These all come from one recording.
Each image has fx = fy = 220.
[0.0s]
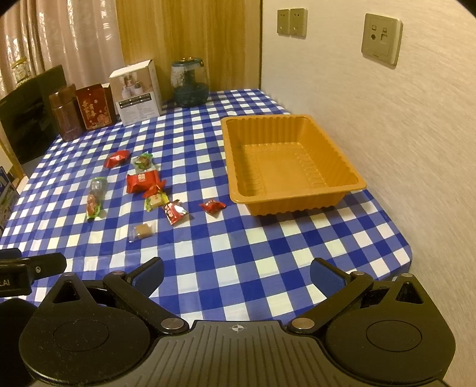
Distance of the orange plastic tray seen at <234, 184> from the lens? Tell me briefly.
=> Approximately 316 mm.
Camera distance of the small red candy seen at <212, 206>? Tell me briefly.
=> 356 mm, roughly.
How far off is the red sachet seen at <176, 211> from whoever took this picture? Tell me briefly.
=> Roughly 354 mm from the viewpoint.
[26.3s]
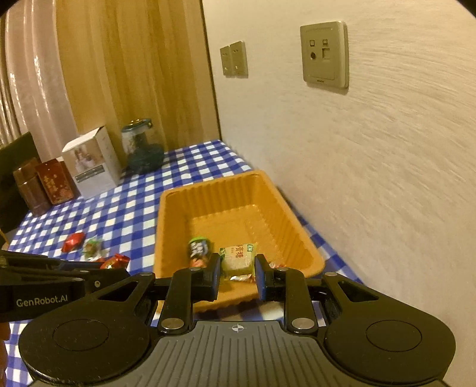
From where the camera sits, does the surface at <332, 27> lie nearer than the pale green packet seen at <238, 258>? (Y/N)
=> N
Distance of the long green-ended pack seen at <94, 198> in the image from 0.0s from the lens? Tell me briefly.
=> That's 377 mm.
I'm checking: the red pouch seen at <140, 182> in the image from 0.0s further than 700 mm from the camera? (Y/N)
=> N
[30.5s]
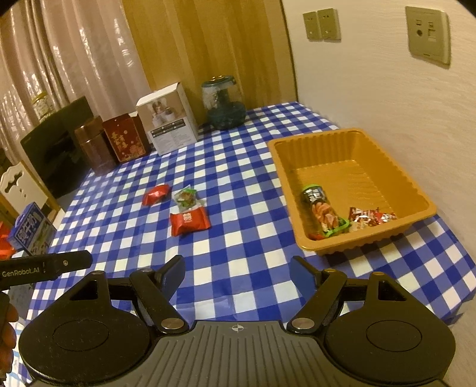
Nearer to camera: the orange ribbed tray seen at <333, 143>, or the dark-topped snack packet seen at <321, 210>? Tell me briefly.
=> The closer one is the dark-topped snack packet.
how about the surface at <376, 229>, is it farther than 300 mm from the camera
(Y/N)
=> N
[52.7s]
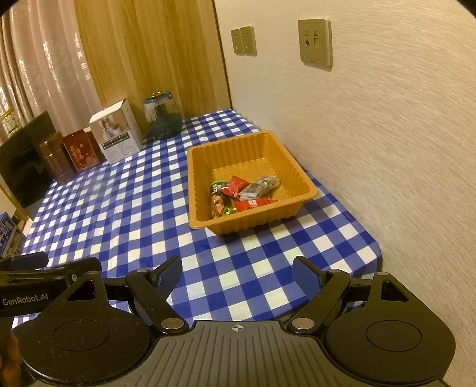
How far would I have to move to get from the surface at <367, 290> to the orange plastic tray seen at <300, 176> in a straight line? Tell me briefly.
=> Somewhere around 329 mm.
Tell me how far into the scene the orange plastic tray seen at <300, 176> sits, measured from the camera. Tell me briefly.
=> The camera is 388 mm from the orange plastic tray seen at <300, 176>.
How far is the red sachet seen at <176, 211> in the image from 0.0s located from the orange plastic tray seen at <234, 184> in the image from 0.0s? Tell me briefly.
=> Best guess: 111 mm.
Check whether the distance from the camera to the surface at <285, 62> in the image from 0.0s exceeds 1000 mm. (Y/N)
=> N
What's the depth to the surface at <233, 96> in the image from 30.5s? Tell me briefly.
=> The depth is 618 mm.
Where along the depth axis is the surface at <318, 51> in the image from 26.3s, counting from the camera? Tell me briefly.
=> Close to 218 mm.
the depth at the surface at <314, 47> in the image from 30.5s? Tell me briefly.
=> 494 mm from the camera.
